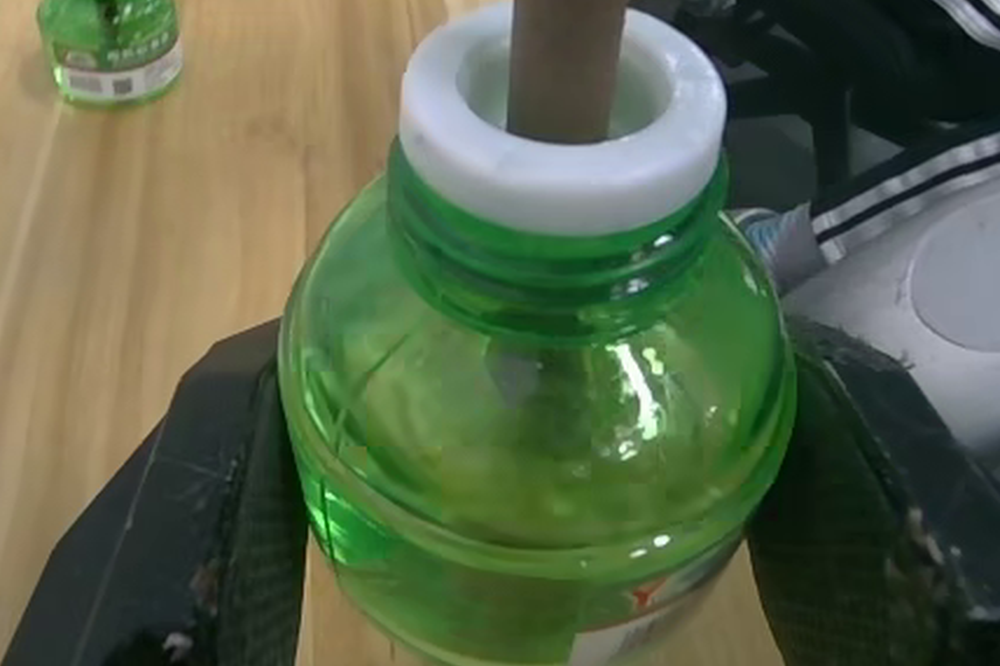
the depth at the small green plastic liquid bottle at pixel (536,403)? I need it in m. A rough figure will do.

0.07 metres

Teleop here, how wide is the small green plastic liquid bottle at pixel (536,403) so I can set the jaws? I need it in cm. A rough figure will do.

4 centimetres

